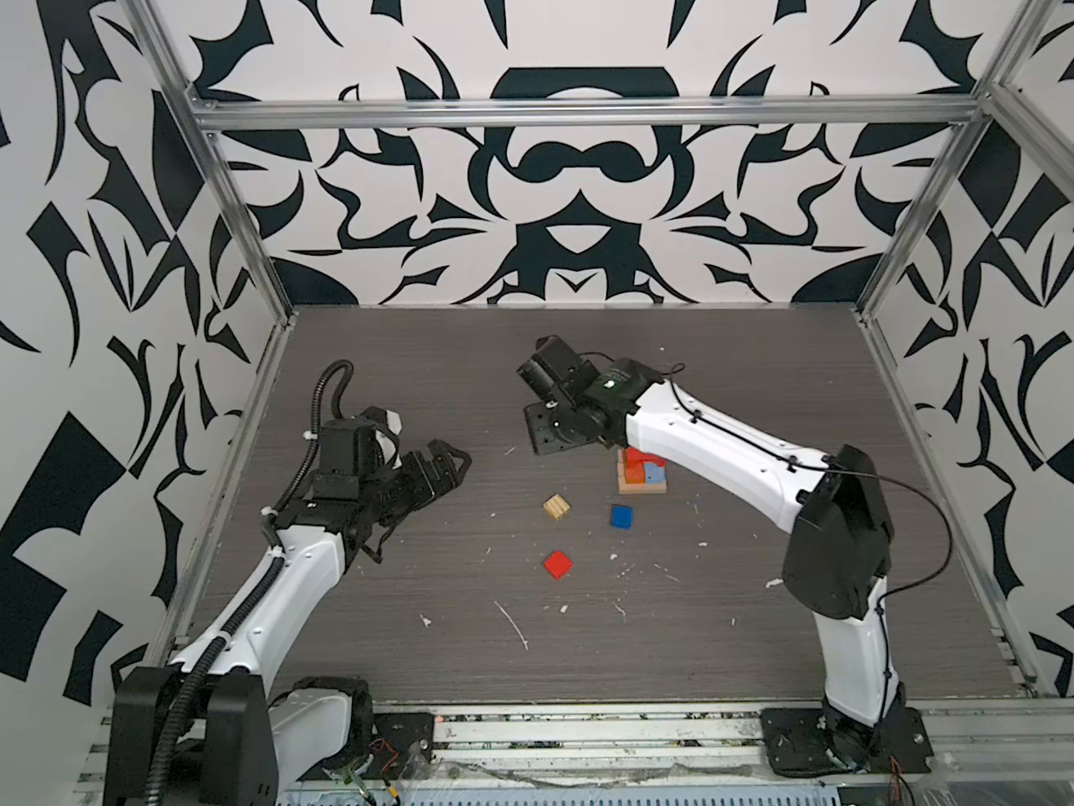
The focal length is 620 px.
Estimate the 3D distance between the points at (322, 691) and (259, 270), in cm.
81.3
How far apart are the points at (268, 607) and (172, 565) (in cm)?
56.7
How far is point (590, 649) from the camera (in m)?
0.83
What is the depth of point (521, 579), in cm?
89.2
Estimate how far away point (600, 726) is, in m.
0.77
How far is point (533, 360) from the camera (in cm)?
68.6
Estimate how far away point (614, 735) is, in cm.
76.6
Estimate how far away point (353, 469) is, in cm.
67.5
